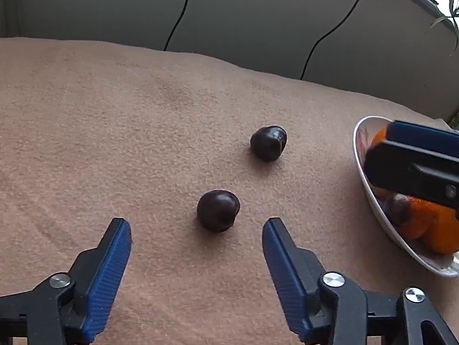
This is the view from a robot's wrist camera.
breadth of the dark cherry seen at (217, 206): 23 millimeters
